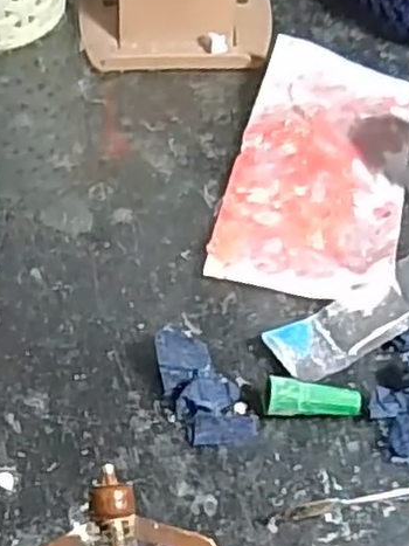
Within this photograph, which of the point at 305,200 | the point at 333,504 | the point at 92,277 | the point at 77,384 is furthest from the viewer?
the point at 305,200

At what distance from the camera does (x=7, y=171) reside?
1.149 ft

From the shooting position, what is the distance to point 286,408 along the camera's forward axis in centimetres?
27.0

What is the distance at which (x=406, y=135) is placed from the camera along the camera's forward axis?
1.234 feet

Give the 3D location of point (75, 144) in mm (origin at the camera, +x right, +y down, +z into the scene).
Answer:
(-62, -61, 365)

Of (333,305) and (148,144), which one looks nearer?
(333,305)

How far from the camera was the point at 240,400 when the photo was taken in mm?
279

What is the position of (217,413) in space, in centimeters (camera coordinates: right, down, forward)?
(0.5, 5.1, 27.3)

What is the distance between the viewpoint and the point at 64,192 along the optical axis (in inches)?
13.57

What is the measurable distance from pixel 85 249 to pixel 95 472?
0.340ft

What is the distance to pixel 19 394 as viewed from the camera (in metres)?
0.277

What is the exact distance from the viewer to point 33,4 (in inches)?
15.57

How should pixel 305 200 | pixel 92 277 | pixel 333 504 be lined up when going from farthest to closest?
pixel 305 200 > pixel 92 277 > pixel 333 504

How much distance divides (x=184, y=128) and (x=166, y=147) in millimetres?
16

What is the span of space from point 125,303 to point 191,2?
175mm

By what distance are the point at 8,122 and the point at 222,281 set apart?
0.141 m

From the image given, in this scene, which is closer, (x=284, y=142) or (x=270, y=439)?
(x=270, y=439)

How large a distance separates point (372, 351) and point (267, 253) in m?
0.060

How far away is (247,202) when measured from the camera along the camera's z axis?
13.48 inches

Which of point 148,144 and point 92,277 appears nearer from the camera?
point 92,277

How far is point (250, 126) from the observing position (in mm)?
373

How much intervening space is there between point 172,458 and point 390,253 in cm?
12.6

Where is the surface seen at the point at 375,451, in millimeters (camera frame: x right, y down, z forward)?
(60, 63, 272)
